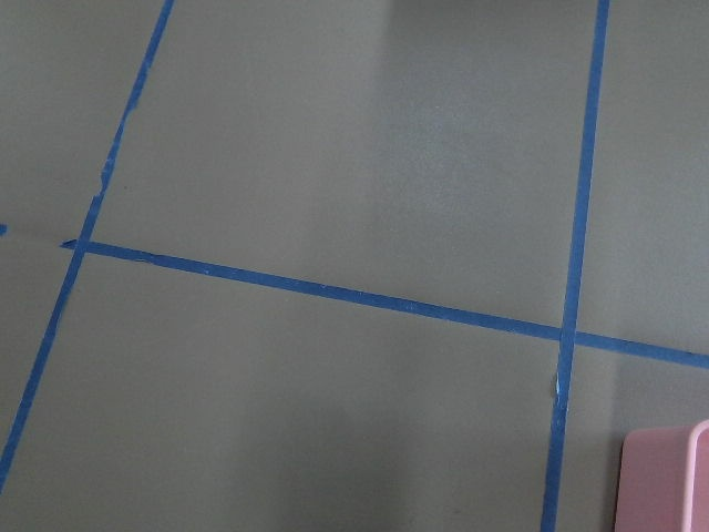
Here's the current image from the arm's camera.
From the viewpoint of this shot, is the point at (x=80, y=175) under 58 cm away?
yes
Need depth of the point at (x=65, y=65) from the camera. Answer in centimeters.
Relative to the camera, the point at (x=65, y=65) sits at a depth of 47.5 cm.
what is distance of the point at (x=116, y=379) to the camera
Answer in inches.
The distance between the lens and the point at (x=116, y=379) is 15.6 in.
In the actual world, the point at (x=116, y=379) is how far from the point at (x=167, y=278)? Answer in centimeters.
The estimated distance from the point at (x=167, y=278) to the point at (x=116, y=379) is 8.6 cm.
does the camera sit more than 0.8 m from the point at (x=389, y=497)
no
